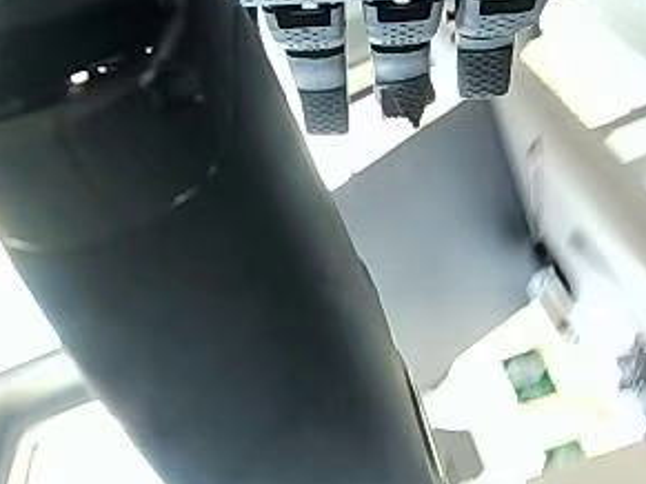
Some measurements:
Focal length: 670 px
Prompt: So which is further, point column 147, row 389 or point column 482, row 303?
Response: Point column 482, row 303

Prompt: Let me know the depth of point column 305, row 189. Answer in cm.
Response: 7.4 centimeters

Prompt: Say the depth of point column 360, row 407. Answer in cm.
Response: 8.9 centimeters

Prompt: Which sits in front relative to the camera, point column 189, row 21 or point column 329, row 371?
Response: Point column 189, row 21

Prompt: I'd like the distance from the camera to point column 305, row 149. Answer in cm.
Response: 7.5 centimeters

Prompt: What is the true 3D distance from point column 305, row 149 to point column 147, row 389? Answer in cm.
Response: 3.3 centimeters

